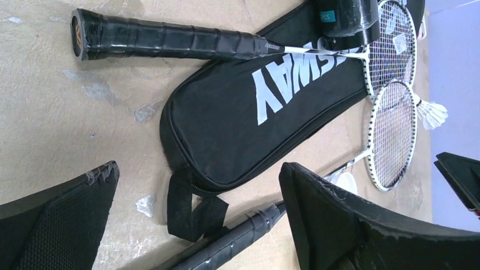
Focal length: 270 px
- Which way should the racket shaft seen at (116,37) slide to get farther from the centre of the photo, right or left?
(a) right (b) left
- b
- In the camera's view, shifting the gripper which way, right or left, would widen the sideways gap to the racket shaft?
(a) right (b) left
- a
